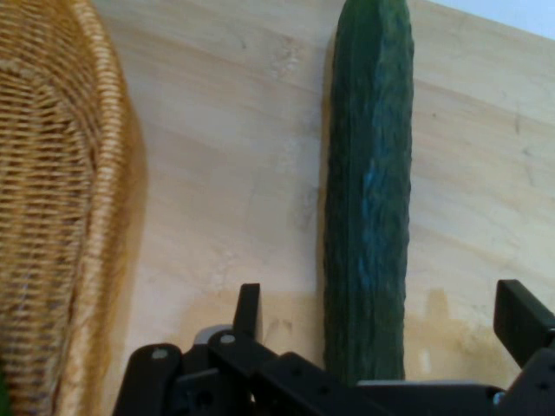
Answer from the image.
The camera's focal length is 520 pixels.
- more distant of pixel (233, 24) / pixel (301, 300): Pixel (233, 24).
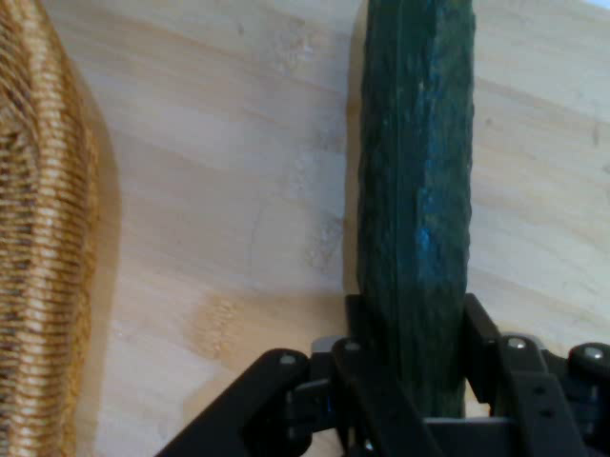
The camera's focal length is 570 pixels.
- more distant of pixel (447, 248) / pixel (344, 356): Pixel (447, 248).
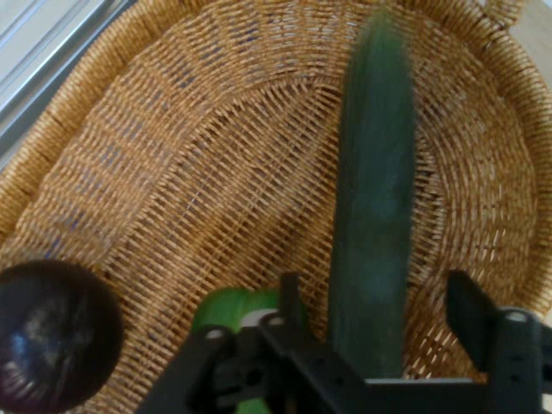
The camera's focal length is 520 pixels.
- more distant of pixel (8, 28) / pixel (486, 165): Pixel (8, 28).
